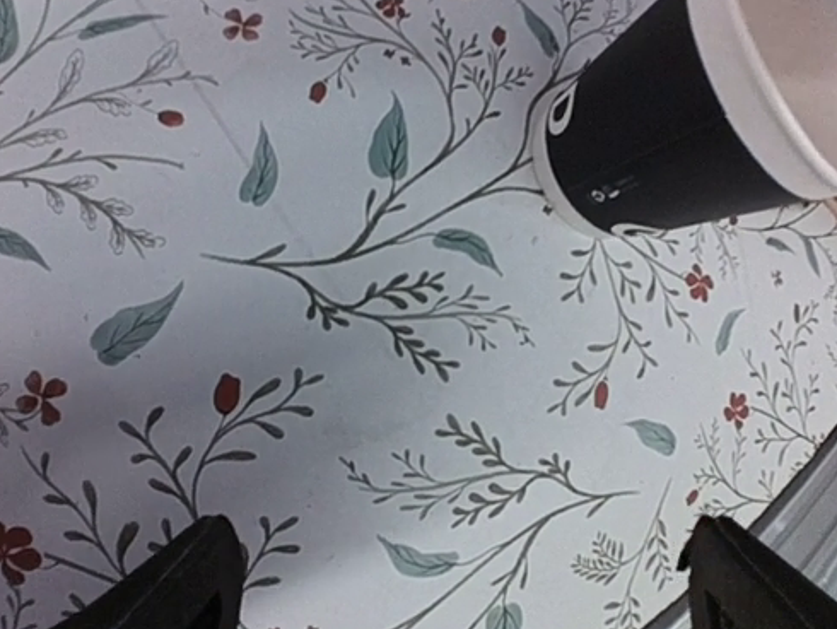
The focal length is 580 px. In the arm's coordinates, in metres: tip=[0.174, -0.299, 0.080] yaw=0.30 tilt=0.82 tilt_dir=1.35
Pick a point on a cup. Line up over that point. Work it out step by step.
Cup: at (731, 105)
Going straight down, the gripper lands at: (340, 492)
Gap right in the picture: about 0.064 m
Gap up in the picture: about 0.095 m
Picture right, in the arm's axes = (cos(yaw), sin(yaw)) = (cos(0.30), sin(0.30)) = (0.955, 0.296)
Picture up, in the arm's axes = (-sin(yaw), cos(yaw)) = (-0.296, 0.955)
Move = gap right * picture right + gap up * picture up = 0.064 * (0.955, 0.296) + 0.095 * (-0.296, 0.955) = (0.033, 0.110) m
Goal = tip + move = (0.174, -0.299) + (0.033, 0.110) = (0.207, -0.189) m
Distance to move = sqrt(0.033^2 + 0.110^2) = 0.115 m
Already lined up (within 0.02 m)? 0.115 >= 0.02, so no
